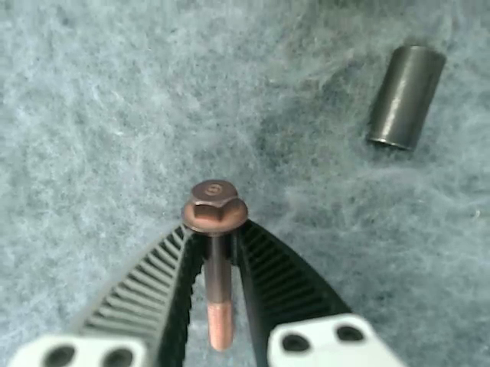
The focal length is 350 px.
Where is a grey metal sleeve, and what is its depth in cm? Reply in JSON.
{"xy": [407, 91], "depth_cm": 11.0}
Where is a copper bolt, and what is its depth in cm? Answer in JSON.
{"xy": [215, 210], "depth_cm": 10.4}
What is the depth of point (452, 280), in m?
0.135
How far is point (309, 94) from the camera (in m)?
0.116
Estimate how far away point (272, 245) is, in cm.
10.6
